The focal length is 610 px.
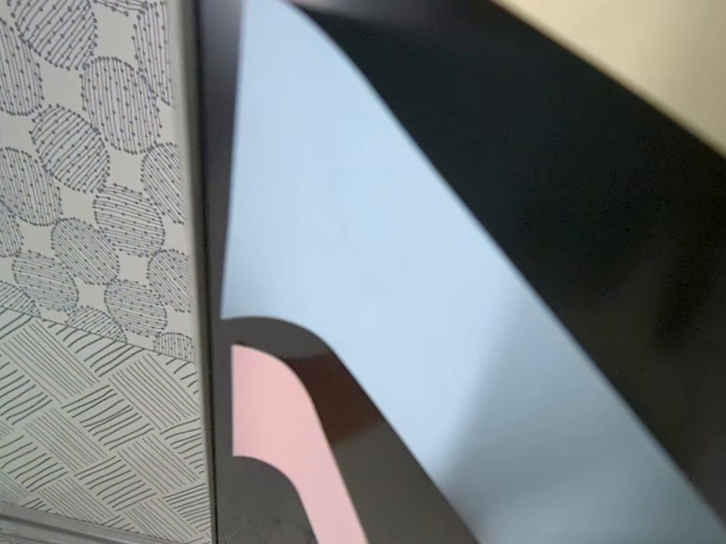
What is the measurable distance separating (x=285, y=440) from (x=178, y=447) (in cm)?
69.0

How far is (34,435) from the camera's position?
818 mm

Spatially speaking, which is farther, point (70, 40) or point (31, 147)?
point (31, 147)

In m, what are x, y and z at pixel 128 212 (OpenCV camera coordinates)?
(-0.192, -0.044, 0.566)

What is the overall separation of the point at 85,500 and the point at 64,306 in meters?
0.37

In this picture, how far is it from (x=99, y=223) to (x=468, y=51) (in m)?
0.58

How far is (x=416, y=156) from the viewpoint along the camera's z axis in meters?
0.06

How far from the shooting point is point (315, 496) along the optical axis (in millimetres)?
134

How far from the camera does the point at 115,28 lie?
0.47m

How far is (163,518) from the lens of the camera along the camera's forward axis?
888 mm

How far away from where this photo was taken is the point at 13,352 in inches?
28.44

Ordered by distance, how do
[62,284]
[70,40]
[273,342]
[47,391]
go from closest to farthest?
[273,342] < [70,40] < [62,284] < [47,391]

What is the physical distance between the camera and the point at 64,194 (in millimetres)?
571

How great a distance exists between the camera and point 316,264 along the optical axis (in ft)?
0.27

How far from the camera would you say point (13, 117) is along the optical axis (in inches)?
21.00

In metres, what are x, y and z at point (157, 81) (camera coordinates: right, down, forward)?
(-0.141, -0.126, 0.483)

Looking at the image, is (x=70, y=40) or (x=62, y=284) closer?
(x=70, y=40)

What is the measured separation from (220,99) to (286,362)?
5.0 cm

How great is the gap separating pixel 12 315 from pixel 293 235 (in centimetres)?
69.0

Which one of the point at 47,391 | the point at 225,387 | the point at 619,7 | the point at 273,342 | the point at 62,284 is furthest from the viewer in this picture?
the point at 47,391

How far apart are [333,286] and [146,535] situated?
0.96 metres

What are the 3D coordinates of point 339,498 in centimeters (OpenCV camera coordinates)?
(-0.4, 4.1, 11.7)
